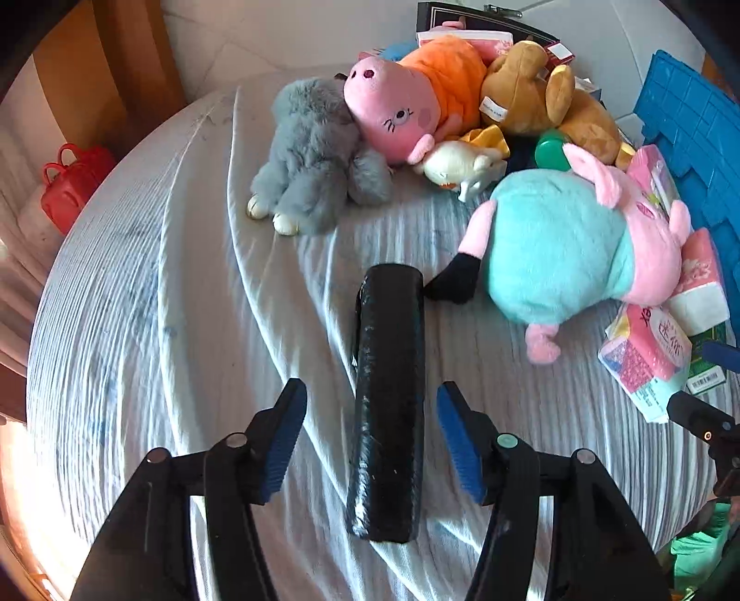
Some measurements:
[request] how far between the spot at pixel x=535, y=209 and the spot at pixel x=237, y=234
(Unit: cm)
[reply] It's about 22.2 cm.
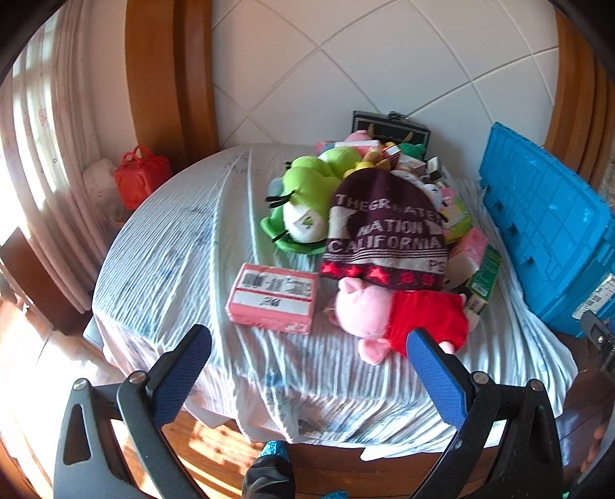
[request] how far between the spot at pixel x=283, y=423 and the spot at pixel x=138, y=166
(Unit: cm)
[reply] It's about 92.5 cm.
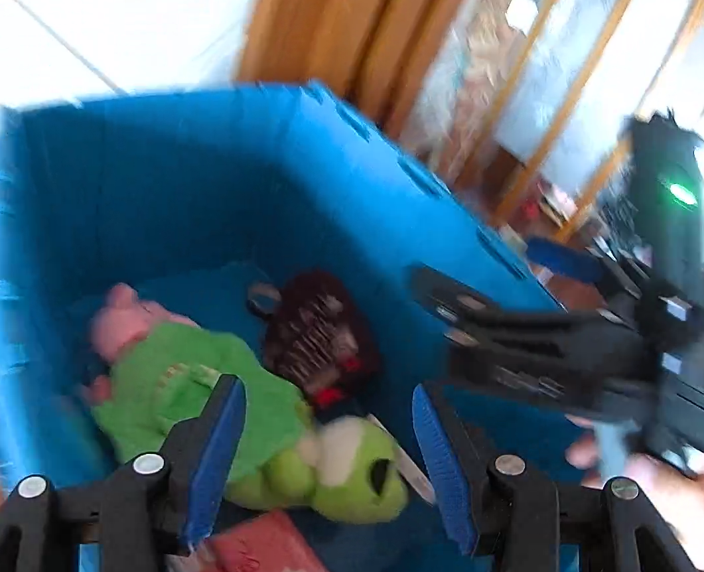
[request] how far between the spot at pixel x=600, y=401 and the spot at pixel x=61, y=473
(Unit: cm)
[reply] It's about 20.5 cm.
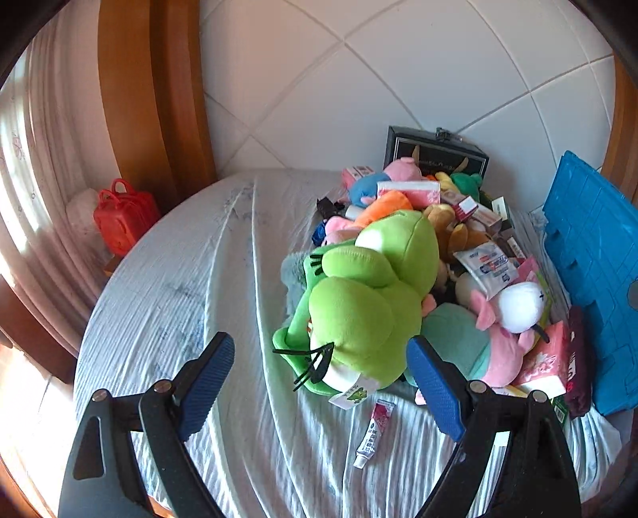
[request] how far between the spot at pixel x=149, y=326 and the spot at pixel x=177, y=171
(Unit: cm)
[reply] It's about 59.8 cm.
